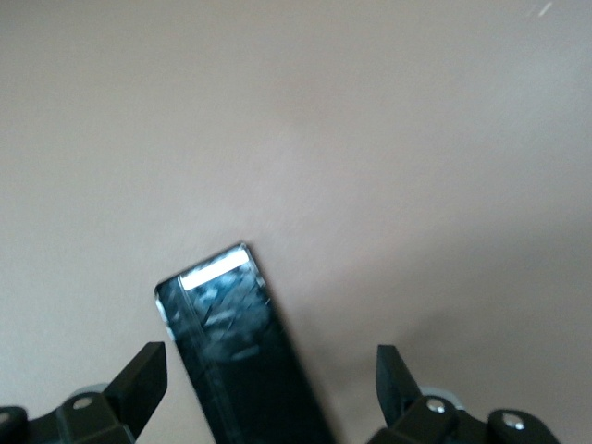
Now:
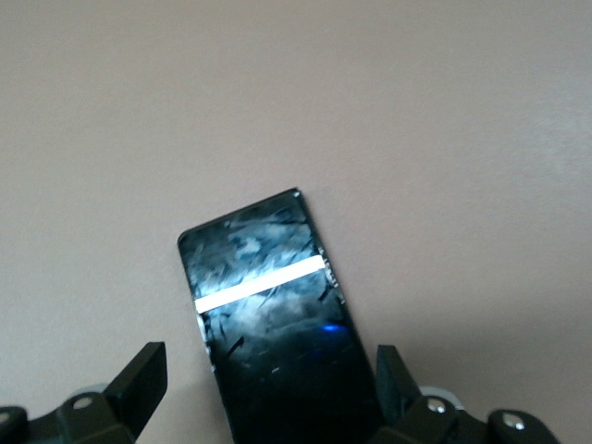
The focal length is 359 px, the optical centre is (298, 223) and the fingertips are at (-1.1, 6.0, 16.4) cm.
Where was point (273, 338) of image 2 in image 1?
[233, 362]
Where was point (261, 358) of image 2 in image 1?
[226, 377]
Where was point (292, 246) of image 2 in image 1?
[242, 290]
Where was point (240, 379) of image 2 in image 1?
[212, 393]
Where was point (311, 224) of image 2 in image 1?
[256, 268]
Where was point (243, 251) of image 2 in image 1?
[205, 296]
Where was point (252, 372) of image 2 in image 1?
[222, 388]
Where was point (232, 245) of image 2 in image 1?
[196, 293]
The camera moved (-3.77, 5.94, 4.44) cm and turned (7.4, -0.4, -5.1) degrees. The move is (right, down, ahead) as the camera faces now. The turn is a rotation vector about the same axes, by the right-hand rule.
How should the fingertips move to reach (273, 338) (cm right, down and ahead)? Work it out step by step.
In image 1: (233, 362)
Lens distortion: small
Corrected for the turn = (233, 362) rotated by (-7.4, 0.4, 5.1) degrees = (217, 411)
Shift in y = 411 - 338 = 73 px
Pixels from centre = 411 - 223 = 188 px
Depth = (focal length × move down - pixels from centre × move ahead) / shift = (359 × 5.94 - 188 × 4.44) / 73 = (2132.46 - 834.72) / 73 = 1297.74 / 73 = 17.8 cm
Right of the camera = (x - centre x) × depth / focal length = (273 - 298) × 17.8 / 359 = -1.2 cm
Down from the camera = (y - centre y) × depth / focal length = (338 - 223) × 17.8 / 359 = 5.7 cm
Offset = (right, down, depth) - fingertips = (-1.2, 5.7, 17.8) - (-1.1, 6.0, 16.4) = (-0.1, -0.3, 1.4) cm
If I closed now, would that point be between the fingertips? maybe
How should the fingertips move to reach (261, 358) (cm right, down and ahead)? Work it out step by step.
In image 1: (226, 377)
Lens distortion: small
Corrected for the turn = (226, 377) rotated by (-7.4, 0.4, 5.1) degrees = (207, 427)
Shift in y = 427 - 358 = 69 px
Pixels from centre = 427 - 223 = 204 px
Depth = (focal length × move down - pixels from centre × move ahead) / shift = (359 × 5.94 - 204 × 4.44) / 69 = (2132.46 - 905.76) / 69 = 1226.7 / 69 = 17.8 cm
Right of the camera = (x - centre x) × depth / focal length = (261 - 298) × 17.8 / 359 = -1.8 cm
Down from the camera = (y - centre y) × depth / focal length = (358 - 223) × 17.8 / 359 = 6.7 cm
Offset = (right, down, depth) - fingertips = (-1.8, 6.7, 17.8) - (-1.1, 6.0, 16.4) = (-0.7, 0.7, 1.4) cm
If I closed now, would that point be between the fingertips? maybe
